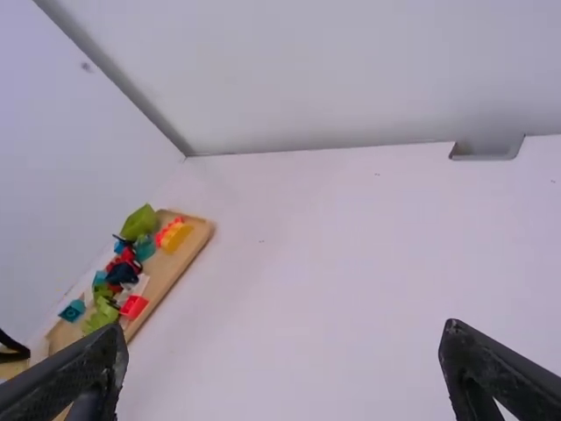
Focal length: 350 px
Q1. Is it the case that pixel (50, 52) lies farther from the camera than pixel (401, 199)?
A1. yes

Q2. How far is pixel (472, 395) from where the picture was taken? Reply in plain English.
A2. The camera is 3.2 inches from pixel (472, 395).

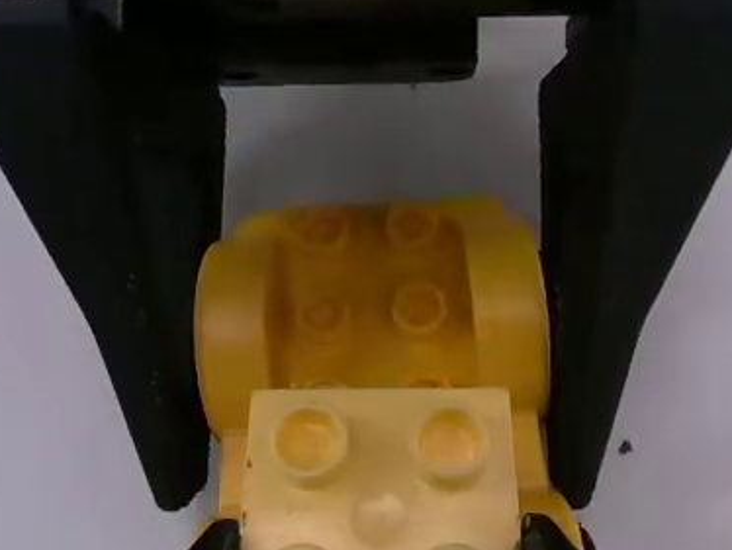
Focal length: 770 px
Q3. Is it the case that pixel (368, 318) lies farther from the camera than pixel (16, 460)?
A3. no

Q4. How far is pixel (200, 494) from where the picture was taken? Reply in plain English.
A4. The camera is 5.5 inches from pixel (200, 494).

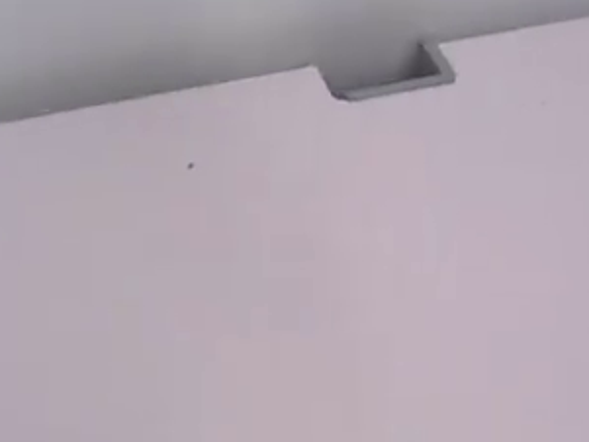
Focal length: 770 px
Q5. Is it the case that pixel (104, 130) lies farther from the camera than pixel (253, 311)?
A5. yes

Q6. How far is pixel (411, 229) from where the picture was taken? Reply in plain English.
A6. The camera is 13.0 inches from pixel (411, 229).

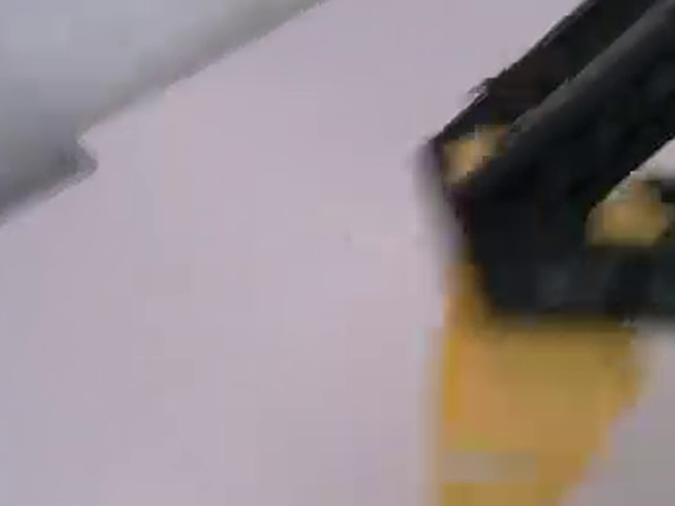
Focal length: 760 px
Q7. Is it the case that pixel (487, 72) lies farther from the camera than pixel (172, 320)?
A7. yes

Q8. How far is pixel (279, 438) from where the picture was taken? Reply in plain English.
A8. The camera is 11.8 inches from pixel (279, 438).

